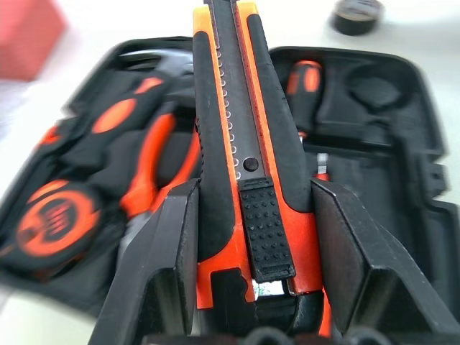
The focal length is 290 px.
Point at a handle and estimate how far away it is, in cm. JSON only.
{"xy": [130, 113], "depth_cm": 23.5}
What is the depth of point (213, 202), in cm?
9.0
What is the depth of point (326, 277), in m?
0.077
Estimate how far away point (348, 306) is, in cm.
6.6
